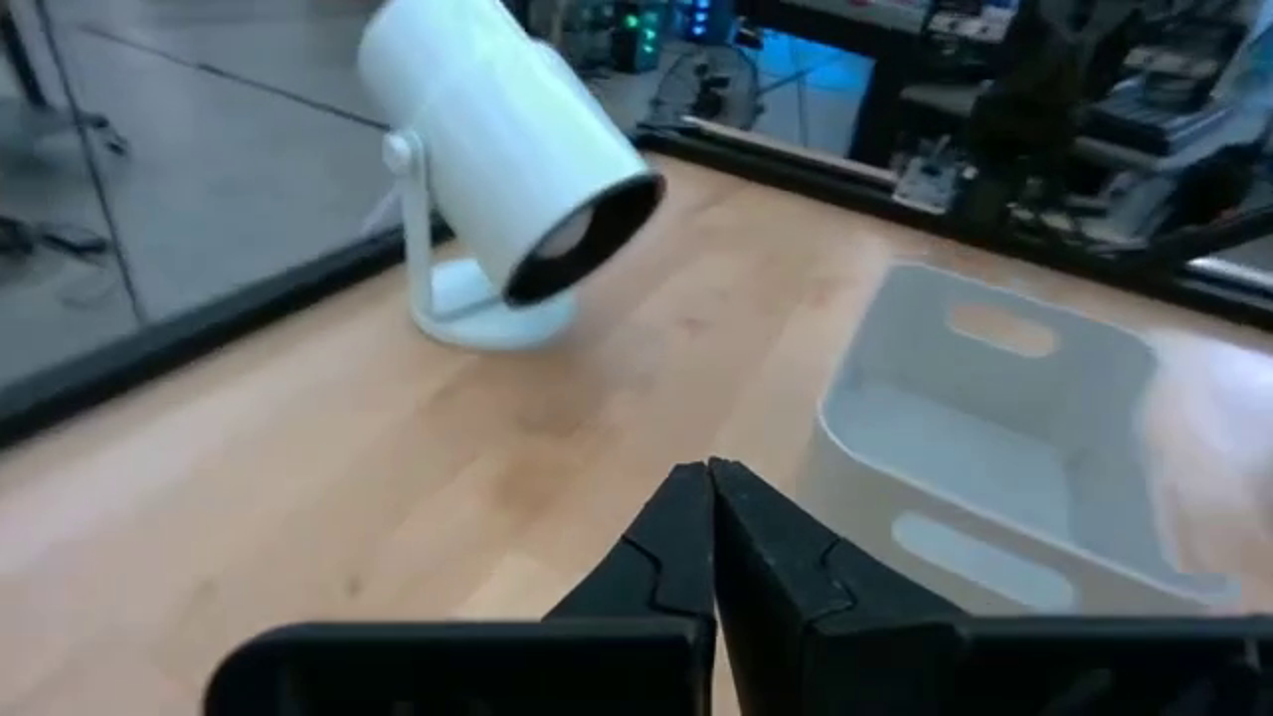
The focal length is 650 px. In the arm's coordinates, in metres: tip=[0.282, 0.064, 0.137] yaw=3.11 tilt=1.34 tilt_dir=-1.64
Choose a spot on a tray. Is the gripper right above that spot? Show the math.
Tray: pixel (955, 452)
Spot straight below the gripper: below the picture
Offset right in the picture ≈ 0.188 m
Offset up in the picture ≈ 0.194 m
Picture right, in the arm's axes = (cos(yaw), sin(yaw)) = (cos(3.11), sin(3.11)) = (-1.000, 0.032)
Picture up, in the arm's axes = (-sin(yaw), cos(yaw)) = (-0.032, -1.000)
Move = offset right * picture right + offset up * picture up = 0.188 * (-1.000, 0.032) + 0.194 * (-0.032, -1.000) = (-0.194, -0.188) m
Goal = tip + move = (0.282, 0.064) + (-0.194, -0.188) = (0.088, -0.124) m
Length of the move = sqrt((-0.194)^2 + (-0.188)^2) = 0.270 m
Lined up (within 0.02 m)? 0.270 >= 0.02, so no
